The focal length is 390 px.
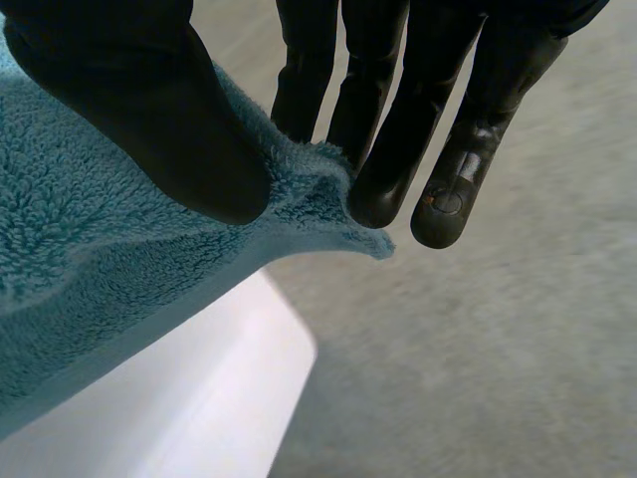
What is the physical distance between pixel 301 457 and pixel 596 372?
0.638 metres

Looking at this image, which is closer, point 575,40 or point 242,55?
point 575,40

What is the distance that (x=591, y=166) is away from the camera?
598mm

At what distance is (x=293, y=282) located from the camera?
0.781 m

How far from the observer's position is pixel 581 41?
555 mm

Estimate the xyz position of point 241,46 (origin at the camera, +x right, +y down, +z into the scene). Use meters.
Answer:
(-0.127, -0.326, 0.672)

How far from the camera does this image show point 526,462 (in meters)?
0.770

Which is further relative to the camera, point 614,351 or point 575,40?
point 614,351

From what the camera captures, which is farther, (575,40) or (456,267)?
(456,267)

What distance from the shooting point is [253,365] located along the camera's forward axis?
61.2 centimetres

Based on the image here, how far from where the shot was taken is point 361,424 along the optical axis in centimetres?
84.0

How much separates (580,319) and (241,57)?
739 millimetres

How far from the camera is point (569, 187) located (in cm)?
61.4

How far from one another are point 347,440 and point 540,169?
2.205 ft

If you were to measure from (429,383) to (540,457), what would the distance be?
0.844 ft

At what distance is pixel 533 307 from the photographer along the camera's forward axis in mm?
681

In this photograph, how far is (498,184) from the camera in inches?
25.14

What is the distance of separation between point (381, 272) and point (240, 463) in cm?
39.2

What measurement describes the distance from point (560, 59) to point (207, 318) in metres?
0.655

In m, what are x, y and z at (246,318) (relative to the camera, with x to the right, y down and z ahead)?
(-0.119, 0.143, 0.680)

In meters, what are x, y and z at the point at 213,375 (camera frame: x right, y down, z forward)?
(-0.142, 0.196, 0.547)
